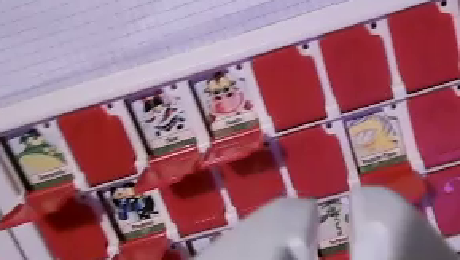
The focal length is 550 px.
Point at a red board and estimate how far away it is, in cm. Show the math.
Pixel: (424, 35)
Opposite edges: (416, 7), (436, 84)
Size in the image = √((436 - 416)² + (84 - 7)²) = 80 px
True size ≈ 3.5 cm
Depth = focal length × true size / size in the image = 550 × 3.5 / 80 = 24.1 cm
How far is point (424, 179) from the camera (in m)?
0.266
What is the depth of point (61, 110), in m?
0.252
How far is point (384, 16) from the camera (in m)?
0.238
